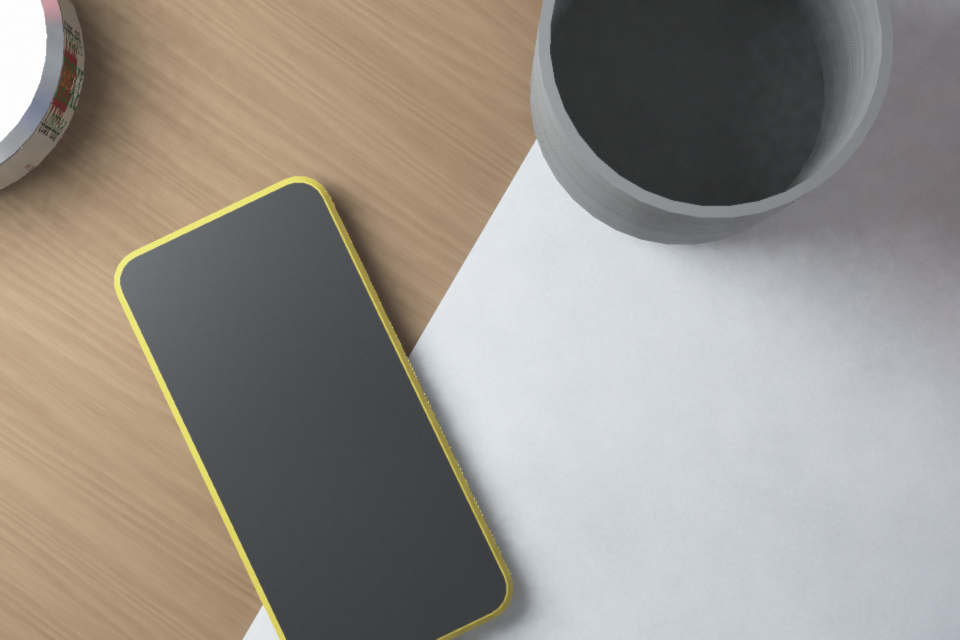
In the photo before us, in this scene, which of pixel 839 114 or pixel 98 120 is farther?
pixel 98 120

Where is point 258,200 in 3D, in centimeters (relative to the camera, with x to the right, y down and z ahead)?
(-6.6, -3.5, 52.6)

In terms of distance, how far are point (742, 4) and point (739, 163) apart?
0.048 meters

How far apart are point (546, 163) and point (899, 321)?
11.6 cm

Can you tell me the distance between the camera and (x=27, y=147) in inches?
20.14

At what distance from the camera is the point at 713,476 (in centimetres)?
53.1

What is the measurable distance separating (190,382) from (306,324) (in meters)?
0.038

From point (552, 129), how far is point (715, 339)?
0.312 feet

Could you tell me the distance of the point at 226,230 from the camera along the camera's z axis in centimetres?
52.6

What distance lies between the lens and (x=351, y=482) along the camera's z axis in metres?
0.523

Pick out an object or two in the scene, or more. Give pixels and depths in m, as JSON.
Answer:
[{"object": "phone", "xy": [312, 424], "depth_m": 0.523}]

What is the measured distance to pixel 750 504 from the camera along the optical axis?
20.88 inches

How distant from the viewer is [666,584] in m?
0.529

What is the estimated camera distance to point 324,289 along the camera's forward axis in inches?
20.68

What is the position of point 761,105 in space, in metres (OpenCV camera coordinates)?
(0.084, -0.064, 0.532)

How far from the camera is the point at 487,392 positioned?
20.94 inches
